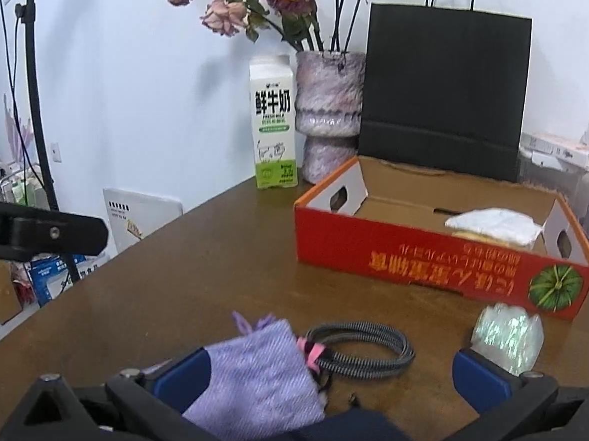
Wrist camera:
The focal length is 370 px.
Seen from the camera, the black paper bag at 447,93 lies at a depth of 19.3 inches.
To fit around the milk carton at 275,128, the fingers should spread 2.8 inches.
